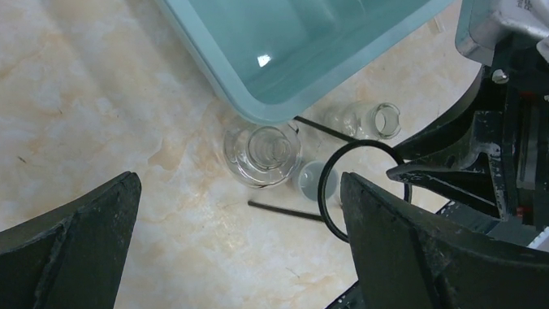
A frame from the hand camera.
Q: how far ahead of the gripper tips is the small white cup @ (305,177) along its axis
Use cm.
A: 12.2 cm from the fingertips.
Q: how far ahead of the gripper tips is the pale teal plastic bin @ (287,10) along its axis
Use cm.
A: 27.3 cm from the fingertips.
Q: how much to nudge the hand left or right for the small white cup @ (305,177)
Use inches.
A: Roughly 2.7 in right.
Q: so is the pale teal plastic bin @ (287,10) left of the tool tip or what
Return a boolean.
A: False
